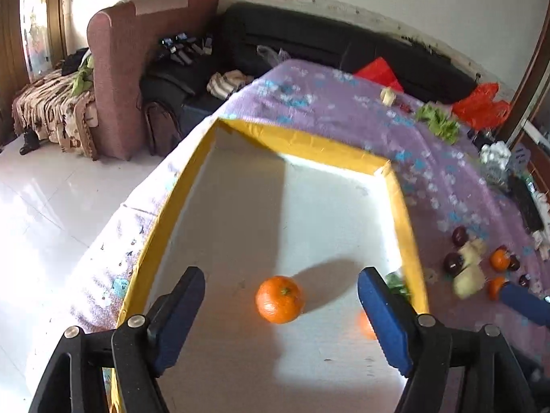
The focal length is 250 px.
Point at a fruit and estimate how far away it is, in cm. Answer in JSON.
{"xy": [280, 297], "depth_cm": 17.2}
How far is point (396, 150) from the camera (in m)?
0.399
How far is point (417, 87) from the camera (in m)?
1.253
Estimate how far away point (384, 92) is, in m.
0.555
